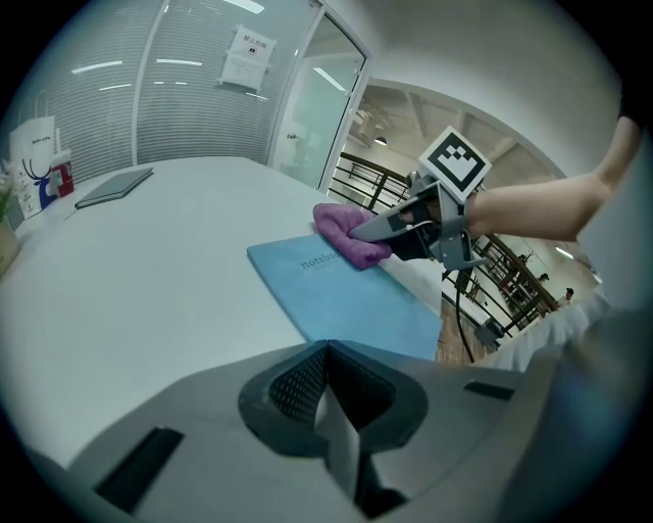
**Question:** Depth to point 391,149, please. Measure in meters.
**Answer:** roughly 4.009 meters

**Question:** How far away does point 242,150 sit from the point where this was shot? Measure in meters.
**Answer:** roughly 1.076 meters

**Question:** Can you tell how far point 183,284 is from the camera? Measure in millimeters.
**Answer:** roughly 112 millimeters

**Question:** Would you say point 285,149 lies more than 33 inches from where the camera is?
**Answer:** yes

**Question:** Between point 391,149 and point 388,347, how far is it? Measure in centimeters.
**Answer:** roughly 572.8 centimeters

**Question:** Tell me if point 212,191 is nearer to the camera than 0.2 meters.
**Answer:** no

